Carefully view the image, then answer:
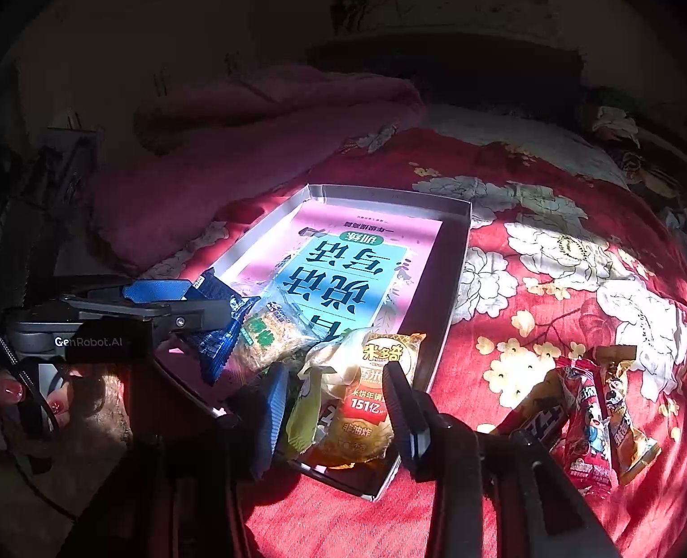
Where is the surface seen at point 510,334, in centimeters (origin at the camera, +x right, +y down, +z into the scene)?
(12.9, 4.1, 18.1)

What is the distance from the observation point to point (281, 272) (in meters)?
0.280

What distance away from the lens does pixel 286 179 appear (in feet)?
1.559

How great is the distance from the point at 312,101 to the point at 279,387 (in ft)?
2.729

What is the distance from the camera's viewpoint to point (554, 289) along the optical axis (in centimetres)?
19.6

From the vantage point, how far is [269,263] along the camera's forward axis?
0.295 m

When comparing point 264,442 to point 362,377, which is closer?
point 264,442

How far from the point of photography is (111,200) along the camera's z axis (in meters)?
0.312

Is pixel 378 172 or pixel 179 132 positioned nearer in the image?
pixel 378 172

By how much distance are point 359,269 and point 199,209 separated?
287 millimetres

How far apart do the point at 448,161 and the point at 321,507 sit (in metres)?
0.555

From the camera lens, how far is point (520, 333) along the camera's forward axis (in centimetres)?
17.9

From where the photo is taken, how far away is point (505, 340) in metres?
0.179

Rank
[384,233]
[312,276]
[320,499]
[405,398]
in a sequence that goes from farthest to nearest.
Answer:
[384,233] → [312,276] → [320,499] → [405,398]

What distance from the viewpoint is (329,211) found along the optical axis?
0.358 m

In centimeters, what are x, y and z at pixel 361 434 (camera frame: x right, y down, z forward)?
(1.0, 8.2, 12.9)

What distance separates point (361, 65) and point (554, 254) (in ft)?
7.440

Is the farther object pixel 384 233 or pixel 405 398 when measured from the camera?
pixel 384 233

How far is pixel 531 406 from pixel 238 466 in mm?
175

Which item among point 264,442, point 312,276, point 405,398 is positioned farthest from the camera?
point 312,276

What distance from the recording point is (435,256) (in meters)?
0.264

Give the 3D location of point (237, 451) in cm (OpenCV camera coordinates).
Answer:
(-3.0, 4.9, 6.4)

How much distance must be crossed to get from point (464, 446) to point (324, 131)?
0.633m
